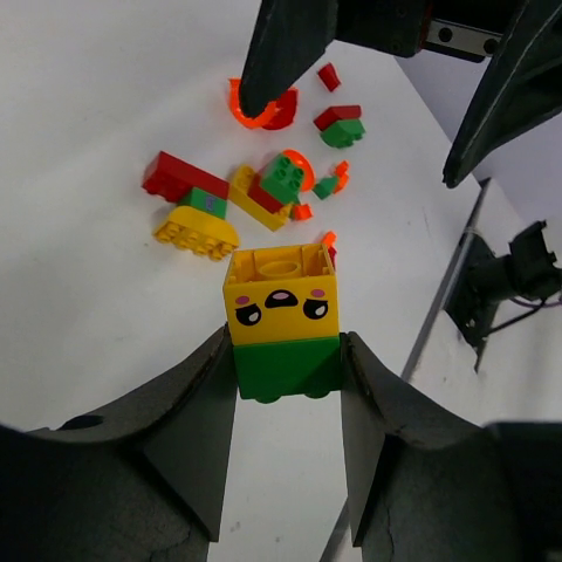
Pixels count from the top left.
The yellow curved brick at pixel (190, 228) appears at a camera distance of 355 mm.
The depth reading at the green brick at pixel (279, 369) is 137 mm.
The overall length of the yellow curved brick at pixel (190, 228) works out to 62 mm.
